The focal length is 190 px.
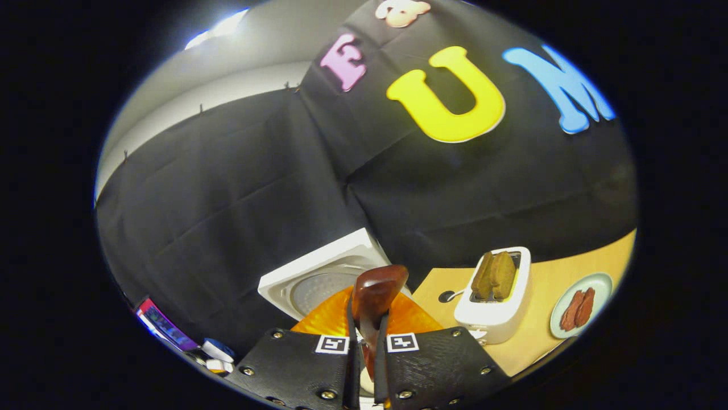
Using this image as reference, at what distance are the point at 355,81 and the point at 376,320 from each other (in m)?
0.73

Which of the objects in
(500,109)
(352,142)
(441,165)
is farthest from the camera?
(352,142)

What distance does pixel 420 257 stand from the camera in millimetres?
639

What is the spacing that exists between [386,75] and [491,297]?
681 mm

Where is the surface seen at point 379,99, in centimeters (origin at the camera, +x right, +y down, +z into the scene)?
(4.4, -40.1, 49.3)

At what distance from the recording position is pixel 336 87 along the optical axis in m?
0.57

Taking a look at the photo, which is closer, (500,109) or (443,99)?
(500,109)

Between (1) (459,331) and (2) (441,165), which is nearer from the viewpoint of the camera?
(1) (459,331)

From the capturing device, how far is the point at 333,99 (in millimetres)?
601

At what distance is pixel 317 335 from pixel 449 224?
0.55 metres

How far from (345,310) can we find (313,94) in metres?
0.86

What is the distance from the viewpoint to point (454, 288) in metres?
0.46

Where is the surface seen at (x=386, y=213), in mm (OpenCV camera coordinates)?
(77, 19, 679)

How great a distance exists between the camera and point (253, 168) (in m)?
0.81

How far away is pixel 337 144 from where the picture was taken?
670mm

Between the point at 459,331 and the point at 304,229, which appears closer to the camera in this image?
the point at 459,331

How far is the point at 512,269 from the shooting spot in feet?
0.72

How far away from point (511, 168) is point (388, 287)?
440 mm

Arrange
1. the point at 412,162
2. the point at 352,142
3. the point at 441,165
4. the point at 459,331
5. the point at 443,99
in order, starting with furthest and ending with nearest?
1. the point at 352,142
2. the point at 412,162
3. the point at 441,165
4. the point at 443,99
5. the point at 459,331

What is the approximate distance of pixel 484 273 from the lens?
23.7cm

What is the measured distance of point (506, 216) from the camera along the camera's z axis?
0.38 metres

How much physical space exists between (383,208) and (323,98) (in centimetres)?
57.3

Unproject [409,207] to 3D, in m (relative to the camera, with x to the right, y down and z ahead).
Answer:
(0.148, -0.005, 0.607)
